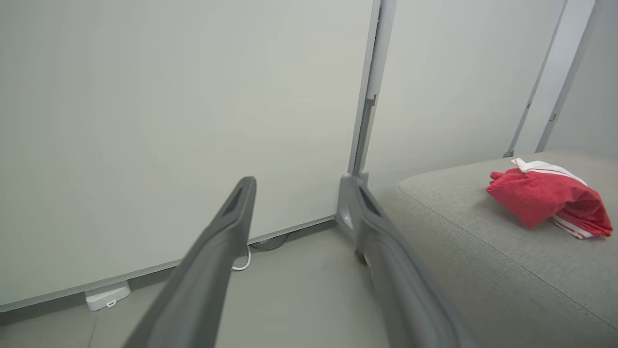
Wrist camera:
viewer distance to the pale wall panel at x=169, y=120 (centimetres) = 49.1
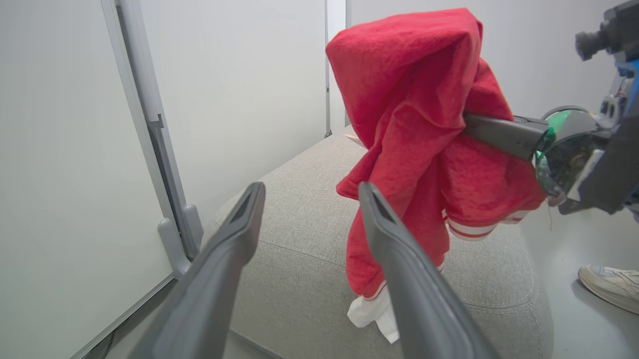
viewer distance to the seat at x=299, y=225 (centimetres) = 39.3
